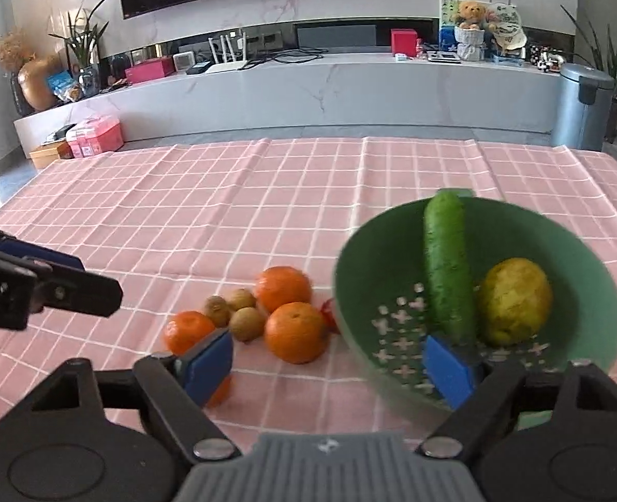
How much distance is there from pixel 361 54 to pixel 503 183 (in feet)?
4.934

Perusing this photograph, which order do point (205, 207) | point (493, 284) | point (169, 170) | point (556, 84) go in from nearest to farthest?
1. point (493, 284)
2. point (205, 207)
3. point (169, 170)
4. point (556, 84)

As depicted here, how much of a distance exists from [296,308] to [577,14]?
2.074 metres

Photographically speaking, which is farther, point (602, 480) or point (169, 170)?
point (169, 170)

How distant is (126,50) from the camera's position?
1879 millimetres

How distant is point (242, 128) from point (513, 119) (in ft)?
4.263

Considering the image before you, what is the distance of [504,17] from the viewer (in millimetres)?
1396

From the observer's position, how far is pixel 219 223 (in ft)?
1.467

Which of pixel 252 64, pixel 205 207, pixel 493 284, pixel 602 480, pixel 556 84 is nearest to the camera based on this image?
pixel 602 480

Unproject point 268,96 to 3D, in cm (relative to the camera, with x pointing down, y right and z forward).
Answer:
(-71.5, -19.1, 169.6)

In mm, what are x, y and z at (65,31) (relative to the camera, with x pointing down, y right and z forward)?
(-1345, -1542, 1767)

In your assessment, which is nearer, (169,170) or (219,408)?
(219,408)

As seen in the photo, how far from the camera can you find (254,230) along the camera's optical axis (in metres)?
0.427

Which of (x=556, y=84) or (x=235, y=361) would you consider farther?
(x=556, y=84)

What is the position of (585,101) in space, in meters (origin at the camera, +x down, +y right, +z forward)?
(-0.564, 1.035, 1.102)

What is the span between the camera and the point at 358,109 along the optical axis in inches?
65.61

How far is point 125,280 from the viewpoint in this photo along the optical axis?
1.247 feet

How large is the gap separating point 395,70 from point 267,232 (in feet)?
4.594

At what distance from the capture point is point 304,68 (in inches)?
62.47

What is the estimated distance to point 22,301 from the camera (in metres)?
0.112

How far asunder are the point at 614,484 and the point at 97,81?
2512 millimetres

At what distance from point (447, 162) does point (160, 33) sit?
196.7 cm

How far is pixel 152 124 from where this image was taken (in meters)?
1.873
